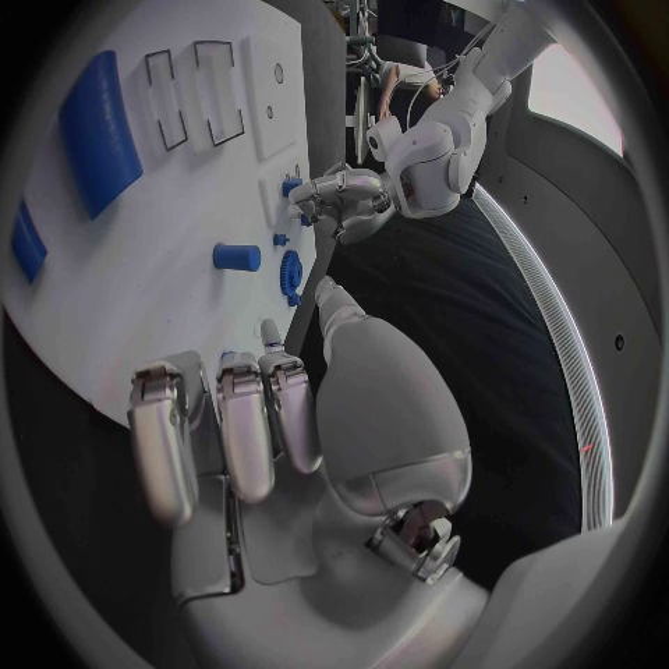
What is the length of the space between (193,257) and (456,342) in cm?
101.9

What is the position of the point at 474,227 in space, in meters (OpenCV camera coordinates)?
(1.601, -0.943, 1.576)

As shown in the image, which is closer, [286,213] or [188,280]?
[188,280]

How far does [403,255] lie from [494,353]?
2.397 feet

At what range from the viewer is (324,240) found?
1.629 feet

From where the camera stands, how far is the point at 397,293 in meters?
0.962

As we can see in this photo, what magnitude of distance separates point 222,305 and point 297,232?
20.9 cm

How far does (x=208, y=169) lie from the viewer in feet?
0.343

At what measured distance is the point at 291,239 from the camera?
29.6cm

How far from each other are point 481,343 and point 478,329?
0.258ft

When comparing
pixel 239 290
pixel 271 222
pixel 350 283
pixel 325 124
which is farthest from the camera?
pixel 350 283

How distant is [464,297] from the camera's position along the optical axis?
96.9 cm

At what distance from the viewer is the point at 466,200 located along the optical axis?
84.59 inches

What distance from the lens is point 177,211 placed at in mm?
88

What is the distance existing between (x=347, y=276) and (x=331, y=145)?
64.3 centimetres

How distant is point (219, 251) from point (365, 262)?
104.4cm

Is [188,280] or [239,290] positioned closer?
[188,280]

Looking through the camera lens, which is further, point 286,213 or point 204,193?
point 286,213

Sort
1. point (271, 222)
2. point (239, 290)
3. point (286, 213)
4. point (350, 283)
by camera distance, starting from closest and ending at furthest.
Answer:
1. point (239, 290)
2. point (271, 222)
3. point (286, 213)
4. point (350, 283)

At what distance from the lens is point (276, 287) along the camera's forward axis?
0.270 metres

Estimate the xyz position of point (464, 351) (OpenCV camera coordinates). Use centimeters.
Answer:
(67.0, 6.9, 78.6)

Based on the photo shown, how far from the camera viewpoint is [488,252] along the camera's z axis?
4.314 ft

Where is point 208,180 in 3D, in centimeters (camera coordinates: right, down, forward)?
(-9.3, -9.5, 10.8)
